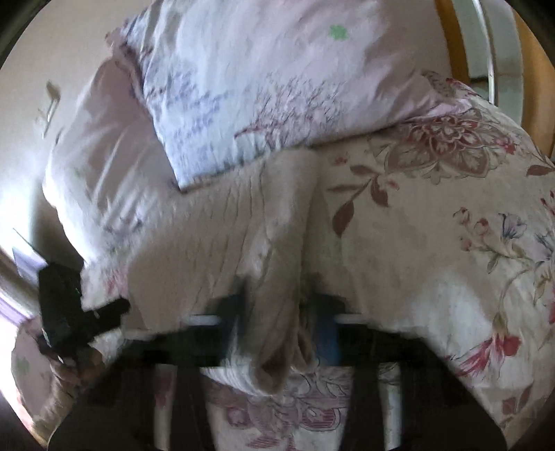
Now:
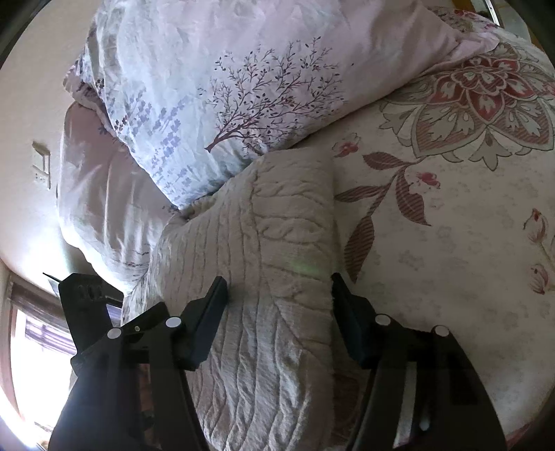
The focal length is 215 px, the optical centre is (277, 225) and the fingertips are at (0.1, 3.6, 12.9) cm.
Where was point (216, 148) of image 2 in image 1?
[242, 137]
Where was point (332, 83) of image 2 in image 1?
[341, 114]
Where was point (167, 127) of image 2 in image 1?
[205, 108]
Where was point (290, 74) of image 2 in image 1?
[316, 100]
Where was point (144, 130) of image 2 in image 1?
[181, 104]
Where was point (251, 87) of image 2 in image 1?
[287, 100]
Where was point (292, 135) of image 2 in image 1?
[301, 143]
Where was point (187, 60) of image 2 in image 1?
[245, 64]
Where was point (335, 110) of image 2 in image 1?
[338, 132]
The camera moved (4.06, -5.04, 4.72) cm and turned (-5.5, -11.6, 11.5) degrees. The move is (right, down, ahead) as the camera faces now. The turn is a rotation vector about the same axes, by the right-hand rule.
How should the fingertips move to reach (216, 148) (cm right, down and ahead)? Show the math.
Same point in image 1: (242, 137)
Lens distortion: small
Corrected for the turn = (242, 137) rotated by (5.5, 11.6, -11.5) degrees = (266, 119)
Disparity in x = 266 - 216 = 50 px
Pixels from centre = 266 - 277 = -11 px
Depth = (focal length · move right - pixels from centre · move ahead) / disparity = (215 · 4.06 - (-11) · 4.72) / 50 = (872.9 - (-51.92)) / 50 = 924.82 / 50 = 18.5 cm
Right of the camera ≈ -5.6 cm
Down from the camera ≈ -7.1 cm
Offset = (right, down, depth) - fingertips = (-5.6, -7.1, 18.5) - (0.1, 3.6, 12.9) = (-5.7, -10.7, 5.6) cm
Between the fingers? no
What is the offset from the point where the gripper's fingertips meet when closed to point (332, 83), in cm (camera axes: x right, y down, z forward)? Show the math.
Same point in image 1: (341, 114)
Lens distortion: large, but it has little effect on this depth
Corrected for the turn = (341, 114) rotated by (5.5, 11.6, -11.5) degrees = (368, 59)
Disparity in x = 368 - 332 = 36 px
Pixels from centre = 368 - 277 = 91 px
Depth = (focal length · move right - pixels from centre · move ahead) / disparity = (215 · 4.06 - 91 · 4.72) / 36 = (872.9 - 429.52) / 36 = 443.38 / 36 = 12.3 cm
Right of the camera ≈ 3.9 cm
Down from the camera ≈ -10.0 cm
Offset = (right, down, depth) - fingertips = (3.9, -10.0, 12.3) - (0.1, 3.6, 12.9) = (3.8, -13.6, -0.6) cm
Between the fingers? no
